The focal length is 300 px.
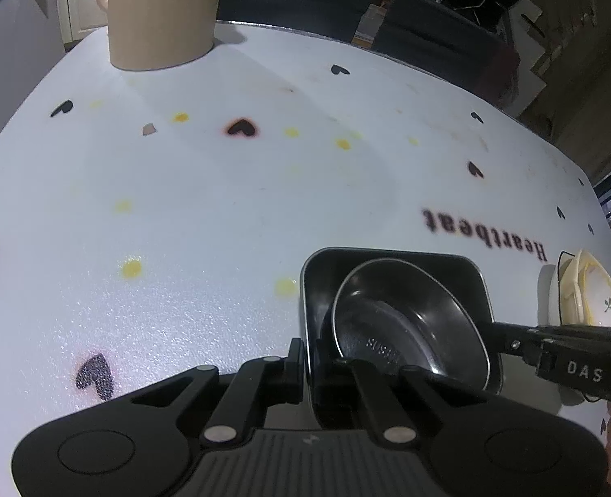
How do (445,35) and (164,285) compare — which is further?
(445,35)

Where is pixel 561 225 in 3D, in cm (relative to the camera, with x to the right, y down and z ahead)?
(42.5, -5.1, 37.5)

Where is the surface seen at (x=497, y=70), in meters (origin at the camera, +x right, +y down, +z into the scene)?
(1.259, -1.233, 1.485)

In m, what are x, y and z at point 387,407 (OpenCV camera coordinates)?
(0.020, 0.039, 0.066)

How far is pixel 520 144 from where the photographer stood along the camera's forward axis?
17.81 inches

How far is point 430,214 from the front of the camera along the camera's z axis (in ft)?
0.916

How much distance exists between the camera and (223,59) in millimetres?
322

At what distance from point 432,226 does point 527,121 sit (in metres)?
2.899

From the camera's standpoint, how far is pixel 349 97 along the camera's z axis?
1.112 ft

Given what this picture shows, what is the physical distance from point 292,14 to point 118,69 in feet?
1.683

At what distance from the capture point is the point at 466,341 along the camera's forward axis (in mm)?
176

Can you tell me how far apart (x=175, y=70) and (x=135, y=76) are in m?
0.049

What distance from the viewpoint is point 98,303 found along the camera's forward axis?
166 millimetres

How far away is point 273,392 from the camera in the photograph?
93 mm

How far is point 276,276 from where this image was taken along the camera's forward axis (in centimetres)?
20.9

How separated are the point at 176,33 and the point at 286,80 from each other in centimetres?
14.6

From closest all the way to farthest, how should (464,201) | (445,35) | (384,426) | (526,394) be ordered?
(384,426)
(526,394)
(464,201)
(445,35)

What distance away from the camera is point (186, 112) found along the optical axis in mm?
263

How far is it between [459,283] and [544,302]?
19.1cm

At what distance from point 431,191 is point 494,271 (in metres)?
0.106

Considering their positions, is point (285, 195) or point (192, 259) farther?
point (285, 195)

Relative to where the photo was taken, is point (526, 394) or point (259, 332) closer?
point (259, 332)

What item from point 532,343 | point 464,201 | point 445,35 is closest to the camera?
point 532,343
